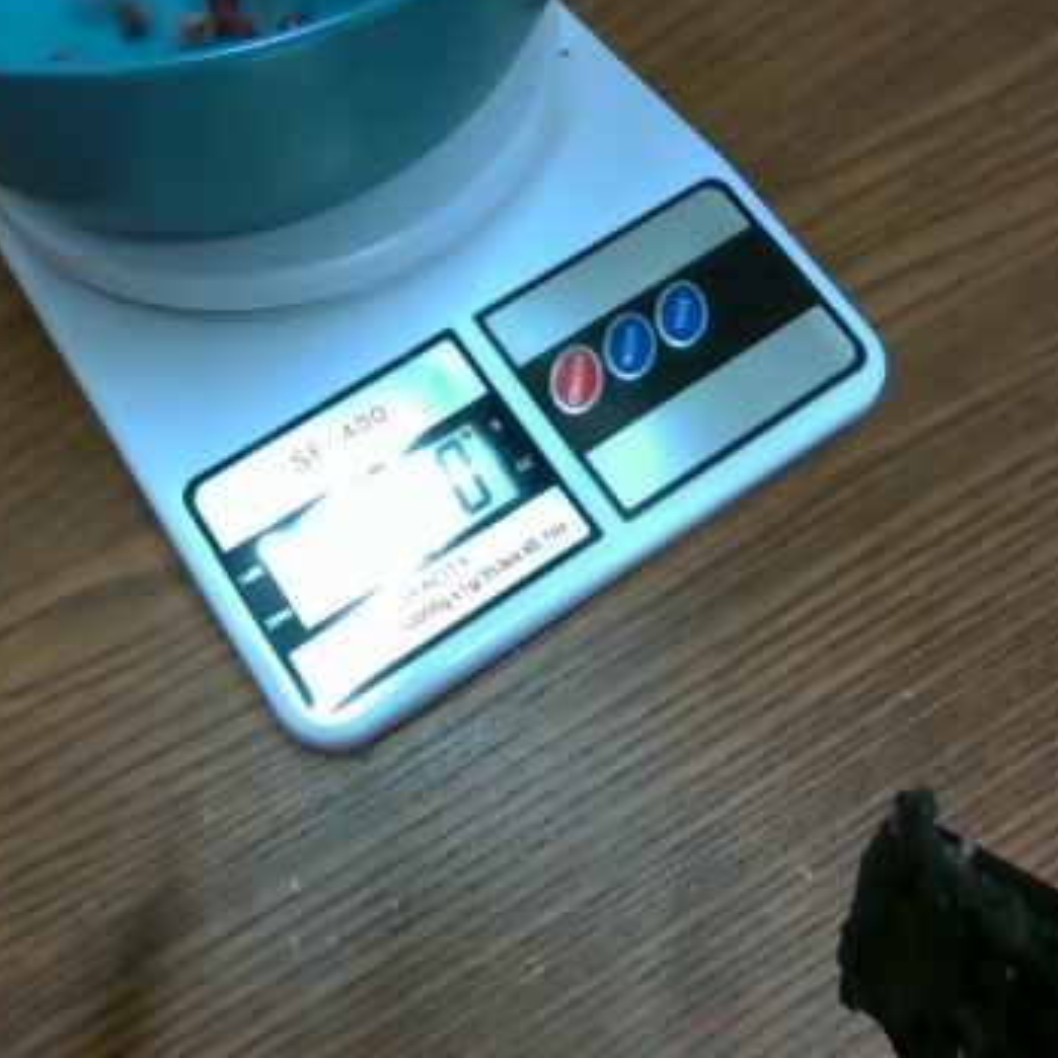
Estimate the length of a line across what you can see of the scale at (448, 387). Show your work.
Real span ≈ 15.0 cm
Opposite edges: (137, 480), (700, 136)
Span in the image = √((700 − 137)² + (480 − 136)²) = 660 px
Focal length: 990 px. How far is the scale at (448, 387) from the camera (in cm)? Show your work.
Depth = focal length × real span ÷ span in the image = 990 × 15.0 ÷ 660 = 22.5 cm
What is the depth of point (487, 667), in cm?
20.6
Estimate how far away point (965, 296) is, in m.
0.23
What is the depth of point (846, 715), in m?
0.20
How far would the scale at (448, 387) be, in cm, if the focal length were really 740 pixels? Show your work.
Depth = focal length × real span ÷ span in the image = 740 × 15.0 ÷ 660 = 16.8 cm
